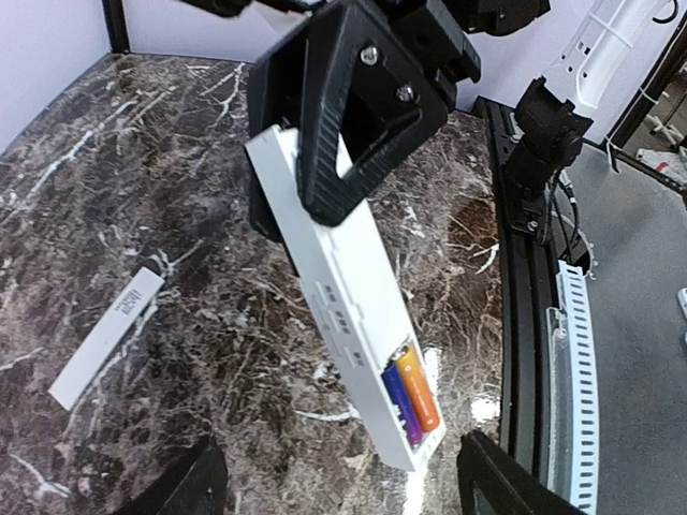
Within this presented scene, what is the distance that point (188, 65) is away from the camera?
0.528m

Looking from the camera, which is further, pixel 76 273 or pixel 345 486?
pixel 76 273

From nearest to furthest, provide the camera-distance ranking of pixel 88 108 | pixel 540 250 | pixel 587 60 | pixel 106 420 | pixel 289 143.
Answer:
pixel 289 143 → pixel 106 420 → pixel 587 60 → pixel 540 250 → pixel 88 108

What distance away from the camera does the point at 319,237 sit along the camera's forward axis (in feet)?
0.382

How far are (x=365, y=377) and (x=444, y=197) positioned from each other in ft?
1.108

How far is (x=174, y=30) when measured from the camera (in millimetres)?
588

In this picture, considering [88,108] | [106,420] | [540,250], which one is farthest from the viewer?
[88,108]

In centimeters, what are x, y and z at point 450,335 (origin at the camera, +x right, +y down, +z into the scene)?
(10.8, 7.1, 32.8)

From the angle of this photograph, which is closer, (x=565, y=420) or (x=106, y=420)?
(x=106, y=420)

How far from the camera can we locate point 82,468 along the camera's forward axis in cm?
21.6

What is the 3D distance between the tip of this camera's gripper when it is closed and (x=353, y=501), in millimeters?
198

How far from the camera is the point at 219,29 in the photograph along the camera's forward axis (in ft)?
1.903

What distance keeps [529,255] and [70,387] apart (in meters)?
0.499

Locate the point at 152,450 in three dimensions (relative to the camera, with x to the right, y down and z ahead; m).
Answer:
(-0.142, 0.150, 0.239)

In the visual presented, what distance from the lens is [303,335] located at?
12.24 inches

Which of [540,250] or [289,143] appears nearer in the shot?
[289,143]

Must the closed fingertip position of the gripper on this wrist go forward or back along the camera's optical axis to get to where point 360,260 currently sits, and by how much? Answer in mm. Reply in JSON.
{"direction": "forward", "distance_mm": 34}

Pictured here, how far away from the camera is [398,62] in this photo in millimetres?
124

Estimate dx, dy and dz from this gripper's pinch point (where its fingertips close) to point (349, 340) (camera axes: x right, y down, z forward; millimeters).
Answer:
(3, -25, 36)

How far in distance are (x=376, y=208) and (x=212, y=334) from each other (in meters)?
0.216

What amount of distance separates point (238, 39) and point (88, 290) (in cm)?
53.6

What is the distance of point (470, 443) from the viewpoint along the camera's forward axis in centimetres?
8.3

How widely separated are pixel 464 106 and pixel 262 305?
21.05 inches

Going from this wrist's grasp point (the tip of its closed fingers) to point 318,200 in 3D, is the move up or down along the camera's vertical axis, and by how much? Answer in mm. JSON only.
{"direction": "up", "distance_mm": 72}

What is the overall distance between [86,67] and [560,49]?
2.885 ft

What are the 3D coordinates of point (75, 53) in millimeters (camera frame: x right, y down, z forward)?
(-489, -389, 500)

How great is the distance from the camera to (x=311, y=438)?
0.868ft
